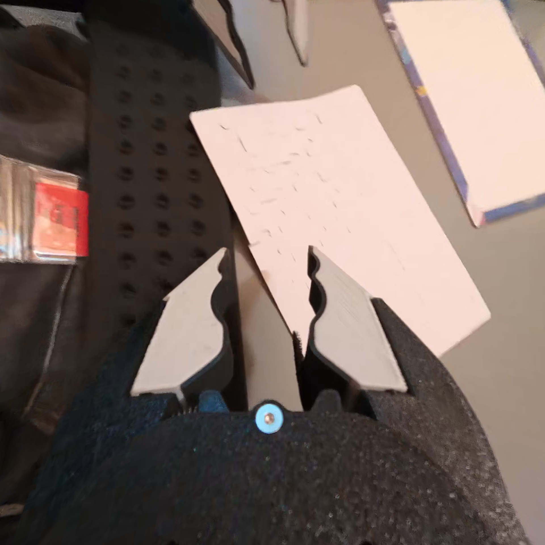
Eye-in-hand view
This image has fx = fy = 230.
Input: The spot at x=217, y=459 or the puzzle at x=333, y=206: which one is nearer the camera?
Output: The spot at x=217, y=459 is nearer the lens.
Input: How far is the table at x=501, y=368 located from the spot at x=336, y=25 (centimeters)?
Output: I'd say 39.6 centimeters.
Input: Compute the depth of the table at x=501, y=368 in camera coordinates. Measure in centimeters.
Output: It's about 21.9 centimeters away.
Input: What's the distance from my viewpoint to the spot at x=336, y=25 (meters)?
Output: The depth is 0.253 meters.
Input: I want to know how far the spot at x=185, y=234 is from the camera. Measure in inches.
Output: Maybe 6.6 inches.
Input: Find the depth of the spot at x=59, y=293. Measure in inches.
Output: I'd estimate 6.2 inches.
